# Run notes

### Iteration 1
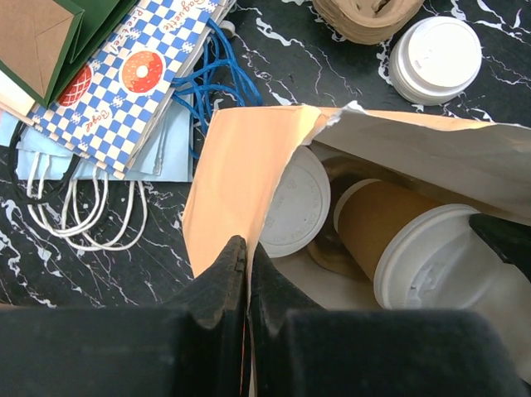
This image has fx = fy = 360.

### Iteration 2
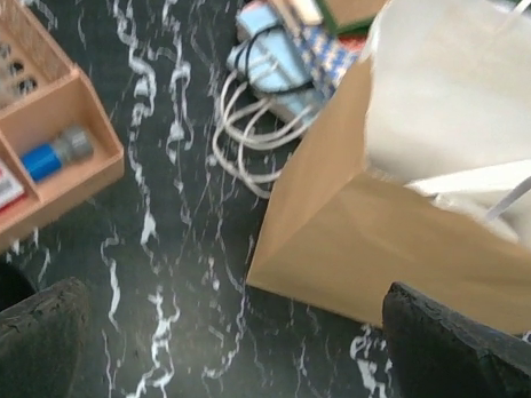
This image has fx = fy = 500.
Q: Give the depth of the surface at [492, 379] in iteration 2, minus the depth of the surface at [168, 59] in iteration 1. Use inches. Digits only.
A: -10.6
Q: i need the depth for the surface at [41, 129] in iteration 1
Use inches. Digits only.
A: 15.1
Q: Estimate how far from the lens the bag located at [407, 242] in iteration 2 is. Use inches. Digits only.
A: 10.6
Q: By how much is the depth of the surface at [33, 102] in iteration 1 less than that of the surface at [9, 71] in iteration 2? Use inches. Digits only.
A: 4.6
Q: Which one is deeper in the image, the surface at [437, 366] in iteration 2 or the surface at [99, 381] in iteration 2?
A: surface at [99, 381] in iteration 2
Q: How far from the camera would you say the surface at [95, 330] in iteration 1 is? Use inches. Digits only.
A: 1.2
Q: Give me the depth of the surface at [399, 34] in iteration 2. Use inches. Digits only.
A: 12.3
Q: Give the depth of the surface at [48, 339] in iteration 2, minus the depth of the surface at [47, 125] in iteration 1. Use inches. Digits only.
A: -10.0
